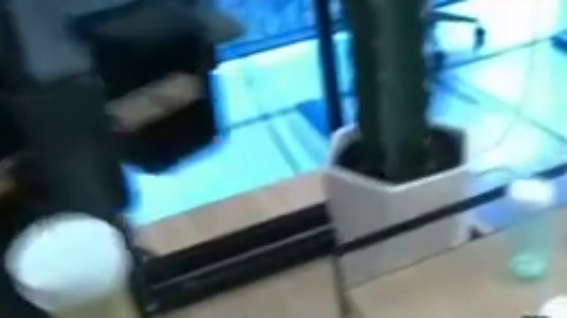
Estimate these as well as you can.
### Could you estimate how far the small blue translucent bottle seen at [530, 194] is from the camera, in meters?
Approximately 0.430 meters.

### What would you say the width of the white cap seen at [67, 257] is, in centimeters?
My estimate is 3.1 centimeters.

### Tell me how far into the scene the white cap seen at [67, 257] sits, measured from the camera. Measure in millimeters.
Close to 193 millimeters.

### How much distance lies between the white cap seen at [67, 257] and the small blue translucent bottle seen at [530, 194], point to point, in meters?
Looks like 0.306 meters.

